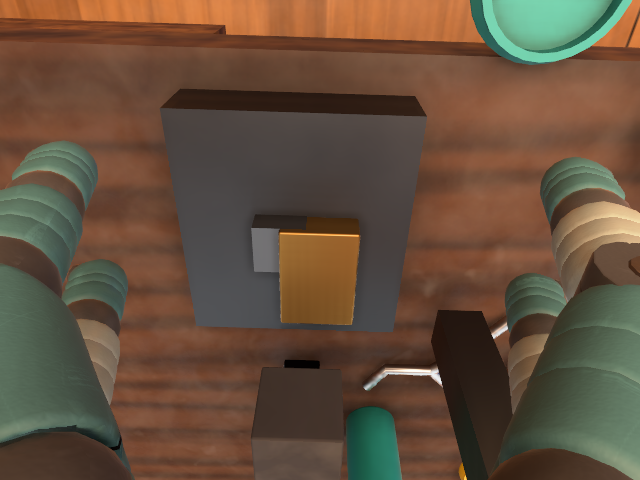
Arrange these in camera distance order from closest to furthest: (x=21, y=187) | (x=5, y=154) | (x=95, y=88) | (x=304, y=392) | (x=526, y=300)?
(x=21, y=187) → (x=526, y=300) → (x=304, y=392) → (x=95, y=88) → (x=5, y=154)

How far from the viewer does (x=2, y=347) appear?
53 mm

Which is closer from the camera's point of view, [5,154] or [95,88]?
[95,88]

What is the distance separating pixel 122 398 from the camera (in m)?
0.547

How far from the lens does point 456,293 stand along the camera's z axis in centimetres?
44.9

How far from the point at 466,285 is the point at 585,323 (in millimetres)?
397

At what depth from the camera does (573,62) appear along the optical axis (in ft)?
1.077

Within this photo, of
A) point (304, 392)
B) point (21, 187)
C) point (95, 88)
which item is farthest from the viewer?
point (95, 88)

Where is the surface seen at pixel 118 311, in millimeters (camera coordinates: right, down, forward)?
(-56, 20, 126)

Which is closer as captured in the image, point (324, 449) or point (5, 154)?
point (324, 449)

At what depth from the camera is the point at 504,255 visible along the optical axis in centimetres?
42.3

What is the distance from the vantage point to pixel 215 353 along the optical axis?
1.646 feet

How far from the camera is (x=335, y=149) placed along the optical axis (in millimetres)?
315

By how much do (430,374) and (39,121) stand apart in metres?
0.447

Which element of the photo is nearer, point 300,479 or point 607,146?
point 300,479

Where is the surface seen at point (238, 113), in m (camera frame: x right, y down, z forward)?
(-0.055, -0.085, 0.302)

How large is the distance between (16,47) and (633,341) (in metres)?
0.408

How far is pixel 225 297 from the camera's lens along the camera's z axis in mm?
391

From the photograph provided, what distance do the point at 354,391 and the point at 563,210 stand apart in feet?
1.553

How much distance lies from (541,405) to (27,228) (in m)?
0.084

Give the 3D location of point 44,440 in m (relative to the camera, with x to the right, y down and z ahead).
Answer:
(-0.027, 0.020, 0.045)

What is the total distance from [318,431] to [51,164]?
0.801 feet

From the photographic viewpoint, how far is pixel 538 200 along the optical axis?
1.281 feet
